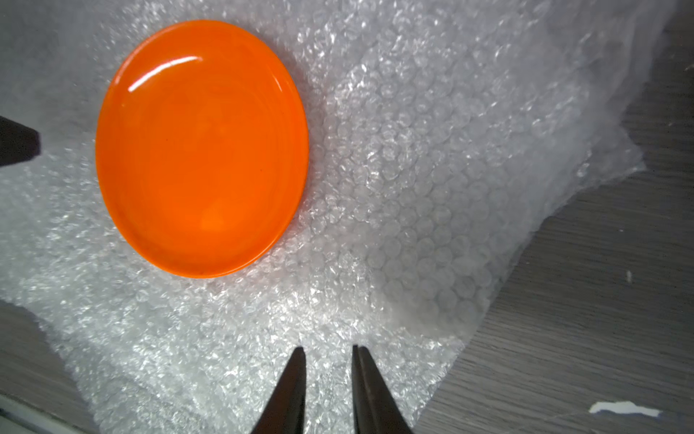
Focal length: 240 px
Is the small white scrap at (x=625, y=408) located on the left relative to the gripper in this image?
no
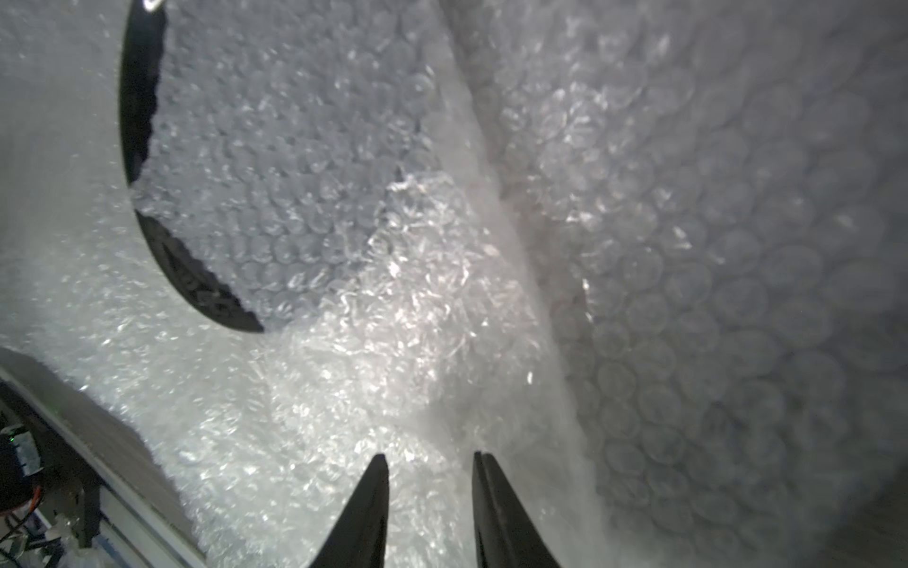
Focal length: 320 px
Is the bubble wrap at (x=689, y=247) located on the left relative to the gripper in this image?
no
